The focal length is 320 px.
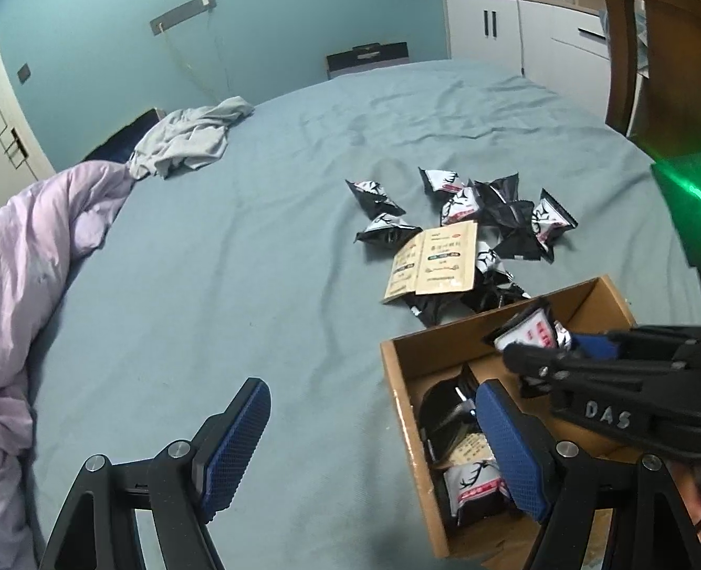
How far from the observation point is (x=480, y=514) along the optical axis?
0.15 m

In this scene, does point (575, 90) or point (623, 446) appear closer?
point (623, 446)

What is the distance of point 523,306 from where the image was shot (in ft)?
0.63

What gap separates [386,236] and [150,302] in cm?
31.1

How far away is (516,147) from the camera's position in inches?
16.66

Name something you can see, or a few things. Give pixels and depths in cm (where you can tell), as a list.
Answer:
- lilac duvet [14, 278]
- grey garment [188, 138]: 60.3 cm
- tan packet [438, 262]: 26.6 cm
- brown cardboard box [408, 409]: 16.4 cm
- wooden chair [693, 58]

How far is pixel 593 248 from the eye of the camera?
0.29 m

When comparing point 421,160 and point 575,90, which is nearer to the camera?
point 421,160

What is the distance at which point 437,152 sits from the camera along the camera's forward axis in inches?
17.43

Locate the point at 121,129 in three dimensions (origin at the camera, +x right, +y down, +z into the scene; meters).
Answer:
(-1.214, -0.815, 1.238)

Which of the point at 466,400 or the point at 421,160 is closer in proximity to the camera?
the point at 466,400

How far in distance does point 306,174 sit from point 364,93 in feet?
1.16

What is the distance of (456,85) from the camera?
0.62 metres

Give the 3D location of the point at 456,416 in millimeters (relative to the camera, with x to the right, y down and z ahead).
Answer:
(70, 88, 196)

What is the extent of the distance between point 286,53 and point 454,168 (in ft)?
4.80

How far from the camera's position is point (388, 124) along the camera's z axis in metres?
0.53

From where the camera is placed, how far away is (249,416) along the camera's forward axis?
0.09m

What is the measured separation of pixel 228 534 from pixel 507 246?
37.1cm
